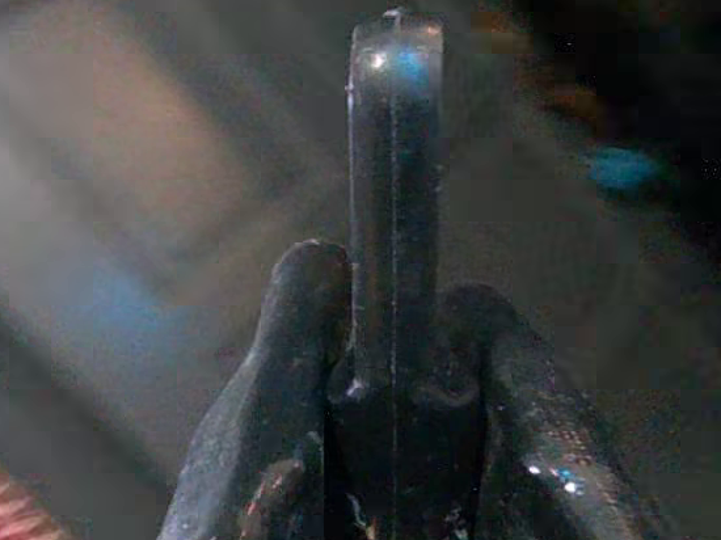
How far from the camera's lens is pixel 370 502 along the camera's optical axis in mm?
68

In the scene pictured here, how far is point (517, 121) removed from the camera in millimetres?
860

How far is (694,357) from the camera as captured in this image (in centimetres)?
89.6

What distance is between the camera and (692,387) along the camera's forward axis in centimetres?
88.3

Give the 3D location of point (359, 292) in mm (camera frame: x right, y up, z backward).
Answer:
(0, -3, -63)

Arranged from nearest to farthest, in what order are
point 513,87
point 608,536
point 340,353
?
point 608,536 < point 340,353 < point 513,87

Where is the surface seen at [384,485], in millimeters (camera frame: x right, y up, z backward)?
(3, -27, -67)

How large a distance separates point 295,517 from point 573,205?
2.933 feet

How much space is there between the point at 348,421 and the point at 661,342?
3.124 ft

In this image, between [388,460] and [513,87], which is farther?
[513,87]

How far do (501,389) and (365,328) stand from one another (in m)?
0.019

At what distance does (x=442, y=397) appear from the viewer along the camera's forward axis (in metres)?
0.064

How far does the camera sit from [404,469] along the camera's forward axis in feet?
0.215

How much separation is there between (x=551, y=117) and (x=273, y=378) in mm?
920

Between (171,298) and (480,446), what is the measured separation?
0.619 meters

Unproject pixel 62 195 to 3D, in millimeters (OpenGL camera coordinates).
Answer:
(-347, 86, -616)

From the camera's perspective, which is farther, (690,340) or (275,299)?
(690,340)

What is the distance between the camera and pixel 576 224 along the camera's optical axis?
862 millimetres

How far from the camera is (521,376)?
0.218ft

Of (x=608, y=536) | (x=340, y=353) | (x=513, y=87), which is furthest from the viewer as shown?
(x=513, y=87)

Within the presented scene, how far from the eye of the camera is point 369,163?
0.061 meters

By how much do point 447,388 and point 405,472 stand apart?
1.2 centimetres

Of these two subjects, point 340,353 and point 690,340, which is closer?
point 340,353
